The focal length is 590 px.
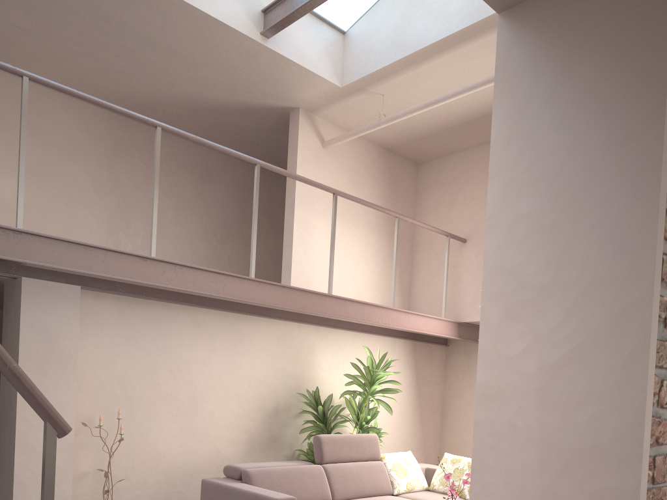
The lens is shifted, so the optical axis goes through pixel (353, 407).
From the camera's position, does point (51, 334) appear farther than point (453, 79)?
No

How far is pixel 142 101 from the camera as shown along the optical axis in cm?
616

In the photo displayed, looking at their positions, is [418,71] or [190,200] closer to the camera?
[418,71]

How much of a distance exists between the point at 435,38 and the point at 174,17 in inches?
83.3

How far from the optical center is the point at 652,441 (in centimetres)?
117

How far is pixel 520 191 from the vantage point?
4.36 ft

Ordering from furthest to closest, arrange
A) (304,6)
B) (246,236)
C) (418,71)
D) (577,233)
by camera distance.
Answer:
1. (246,236)
2. (418,71)
3. (304,6)
4. (577,233)

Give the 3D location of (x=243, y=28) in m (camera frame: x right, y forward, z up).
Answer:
(-0.91, 4.88, 3.14)

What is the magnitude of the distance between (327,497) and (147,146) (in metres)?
4.66

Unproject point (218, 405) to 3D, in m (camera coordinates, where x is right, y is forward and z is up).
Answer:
(-1.26, 5.52, 0.02)

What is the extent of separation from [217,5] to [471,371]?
4.78 m

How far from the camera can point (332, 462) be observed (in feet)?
17.4

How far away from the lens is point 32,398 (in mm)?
1765

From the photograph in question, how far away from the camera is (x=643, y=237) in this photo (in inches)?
44.8

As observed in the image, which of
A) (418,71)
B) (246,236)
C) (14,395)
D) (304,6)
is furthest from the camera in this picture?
(246,236)

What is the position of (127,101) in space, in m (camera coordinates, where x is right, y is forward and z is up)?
(-2.36, 6.18, 3.21)

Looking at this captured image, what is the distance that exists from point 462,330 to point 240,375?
9.09 feet

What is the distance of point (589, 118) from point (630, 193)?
0.19 metres

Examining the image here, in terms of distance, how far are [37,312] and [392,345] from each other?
13.2ft

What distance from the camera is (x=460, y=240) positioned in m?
6.83

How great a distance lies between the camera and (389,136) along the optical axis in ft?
21.9

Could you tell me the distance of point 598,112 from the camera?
1205 mm

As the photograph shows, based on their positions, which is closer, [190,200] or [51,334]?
[51,334]
